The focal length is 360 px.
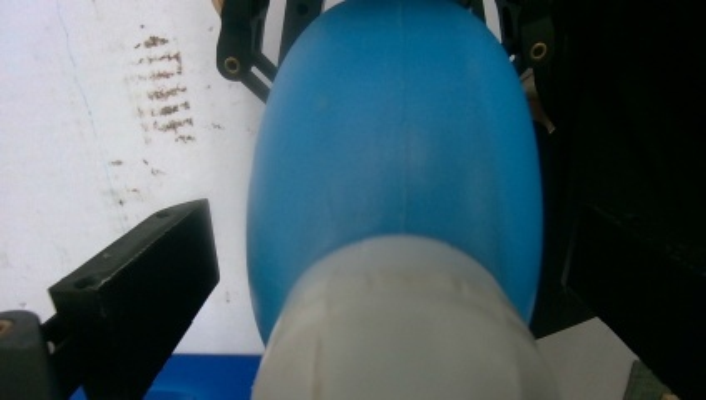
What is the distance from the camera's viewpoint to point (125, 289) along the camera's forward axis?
0.212 feet

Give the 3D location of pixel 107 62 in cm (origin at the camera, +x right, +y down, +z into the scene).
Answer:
(-17.2, -9.6, 25.0)

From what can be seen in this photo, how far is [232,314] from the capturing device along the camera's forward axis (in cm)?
30.9

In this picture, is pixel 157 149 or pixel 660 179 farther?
pixel 660 179

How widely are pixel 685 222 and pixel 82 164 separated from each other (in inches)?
20.95

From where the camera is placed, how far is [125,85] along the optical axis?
254mm

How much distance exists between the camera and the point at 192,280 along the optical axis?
3.45 inches

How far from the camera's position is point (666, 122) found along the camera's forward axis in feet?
1.078

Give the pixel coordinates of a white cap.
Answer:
(392, 325)

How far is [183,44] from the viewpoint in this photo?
24.3 cm

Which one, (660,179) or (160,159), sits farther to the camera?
(660,179)

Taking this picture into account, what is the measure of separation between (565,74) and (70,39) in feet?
1.656

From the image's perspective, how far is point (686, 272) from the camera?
0.063 metres

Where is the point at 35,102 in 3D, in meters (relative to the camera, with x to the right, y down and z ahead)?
(-0.231, -0.071, 0.262)

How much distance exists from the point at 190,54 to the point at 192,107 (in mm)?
36

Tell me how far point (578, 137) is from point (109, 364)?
16.81 inches

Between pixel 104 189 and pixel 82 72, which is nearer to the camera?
pixel 82 72

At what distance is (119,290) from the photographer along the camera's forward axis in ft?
0.207
